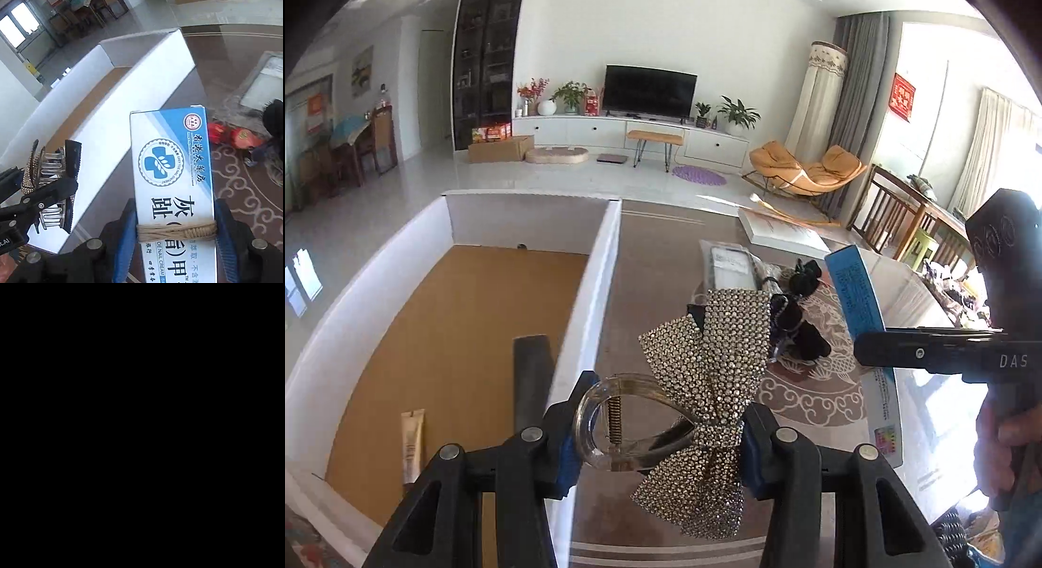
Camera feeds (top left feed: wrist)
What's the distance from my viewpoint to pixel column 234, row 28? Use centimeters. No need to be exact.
Around 48 cm
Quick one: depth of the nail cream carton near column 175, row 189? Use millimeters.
Around 99 mm
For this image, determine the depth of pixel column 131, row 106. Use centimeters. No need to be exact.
Around 36 cm
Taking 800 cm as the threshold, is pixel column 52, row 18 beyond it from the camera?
No
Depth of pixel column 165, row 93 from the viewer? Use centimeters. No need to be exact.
Around 41 cm
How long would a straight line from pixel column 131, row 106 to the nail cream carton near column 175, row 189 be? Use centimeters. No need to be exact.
Around 28 cm
